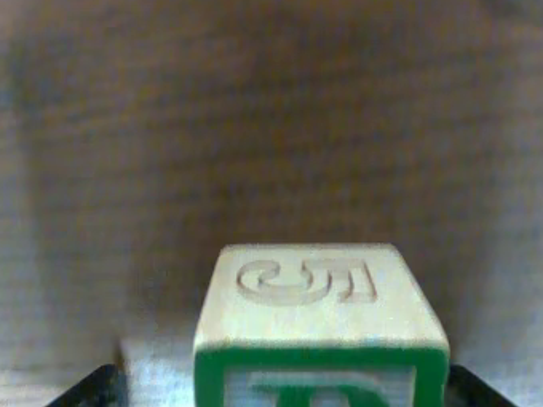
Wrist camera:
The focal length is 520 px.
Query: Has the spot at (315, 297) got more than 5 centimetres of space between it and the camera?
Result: yes
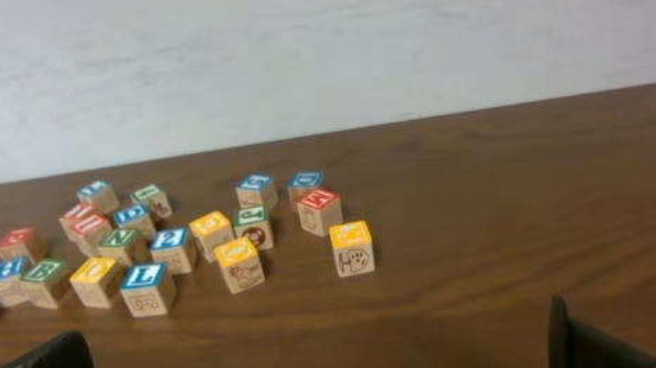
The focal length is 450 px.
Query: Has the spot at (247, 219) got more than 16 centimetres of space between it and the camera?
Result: yes
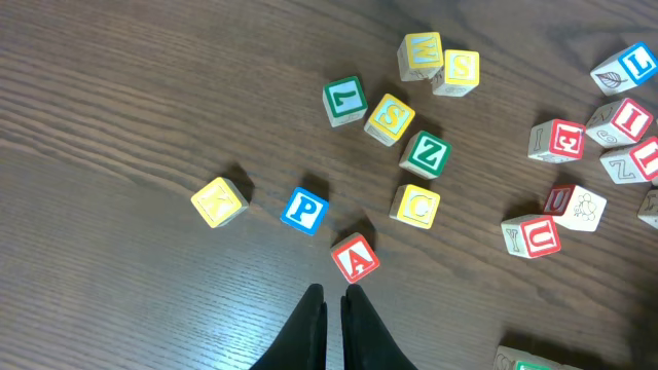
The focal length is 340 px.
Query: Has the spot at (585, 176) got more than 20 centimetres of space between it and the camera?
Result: yes
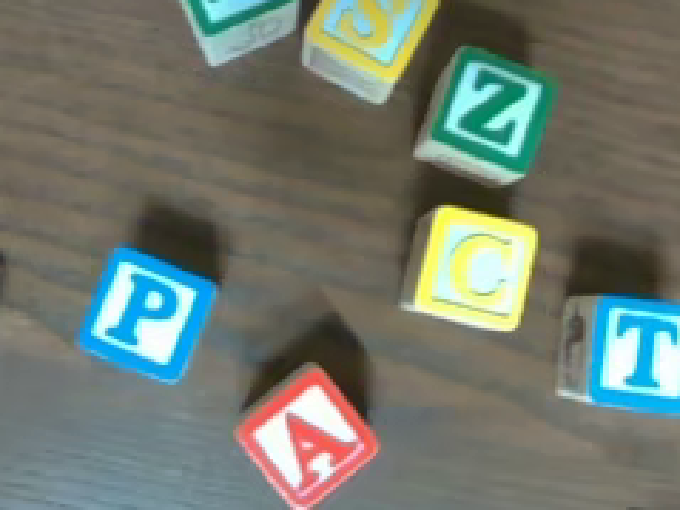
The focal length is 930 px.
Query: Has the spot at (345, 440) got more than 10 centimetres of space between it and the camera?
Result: yes
